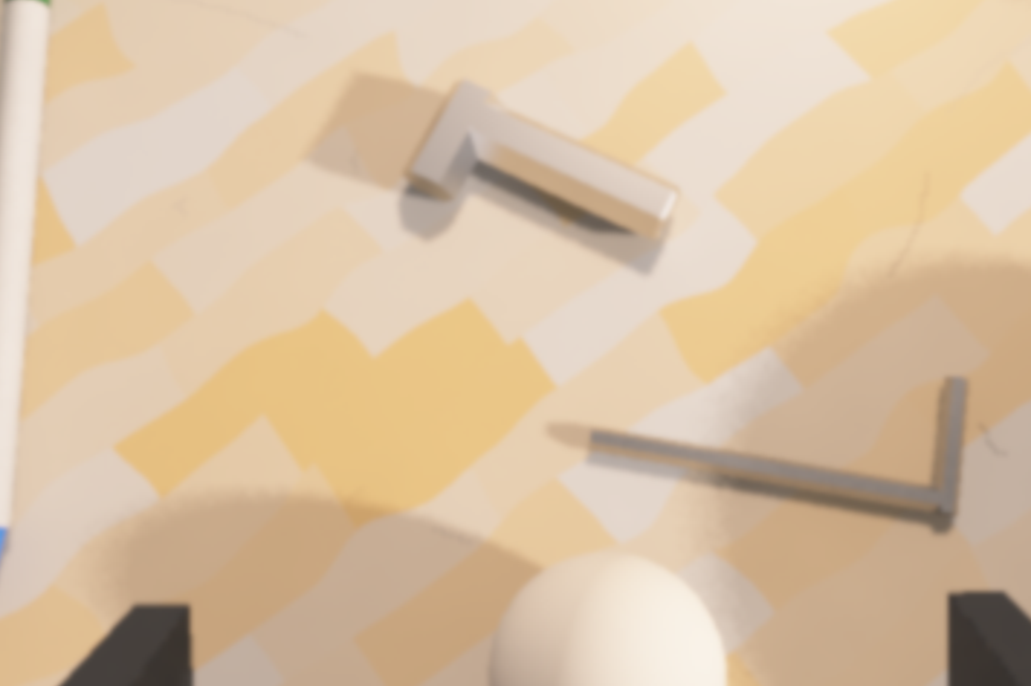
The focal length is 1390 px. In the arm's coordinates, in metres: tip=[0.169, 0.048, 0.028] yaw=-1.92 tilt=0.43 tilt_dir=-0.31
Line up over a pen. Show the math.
Pen: at (4, 270)
Spot straight below the gripper: (573, 658)
Offset right in the image ≈ -0.087 m
Offset up in the image ≈ 0.058 m
Image right, in the arm's axes = (cos(yaw), sin(yaw)) = (cos(-1.92), sin(-1.92)) = (-0.342, -0.940)
Image up, in the arm's axes = (-sin(yaw), cos(yaw)) = (0.940, -0.342)
Move = offset right × image right + offset up × image up = -0.087 × (-0.342, -0.940) + 0.058 × (0.940, -0.342) = (0.084, 0.062) m
Target = tip + move = (0.169, 0.048) + (0.084, 0.062) = (0.253, 0.110) m
Distance to move = √(0.084² + 0.062²) = 0.104 m
Lined up before moving (within 0.02 m)? 0.104 ≥ 0.02, so no
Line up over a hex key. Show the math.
Hex key: at (809, 473)
Spot straight below the gripper: (573, 658)
Offset right in the image ≈ 0.035 m
Offset up in the image ≈ 0.026 m
Image right, in the arm's axes = (cos(yaw), sin(yaw)) = (cos(-1.92), sin(-1.92)) = (-0.342, -0.940)
Image up, in the arm's axes = (-sin(yaw), cos(yaw)) = (0.940, -0.342)
Move = offset right × image right + offset up × image up = 0.035 × (-0.342, -0.940) + 0.026 × (0.940, -0.342) = (0.012, -0.042) m
Target = tip + move = (0.169, 0.048) + (0.012, -0.042) = (0.181, 0.006) m
Distance to move = √(0.012² + (-0.042)²) = 0.044 m
Lined up before moving (within 0.02 m)? 0.044 ≥ 0.02, so no
